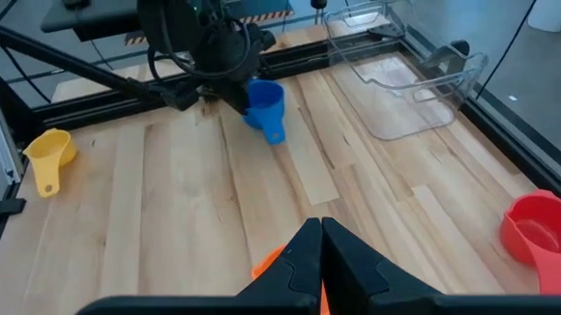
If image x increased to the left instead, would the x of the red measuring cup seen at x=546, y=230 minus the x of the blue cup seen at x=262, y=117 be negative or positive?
negative

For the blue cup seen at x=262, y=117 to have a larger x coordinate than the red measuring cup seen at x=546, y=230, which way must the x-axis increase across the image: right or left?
left

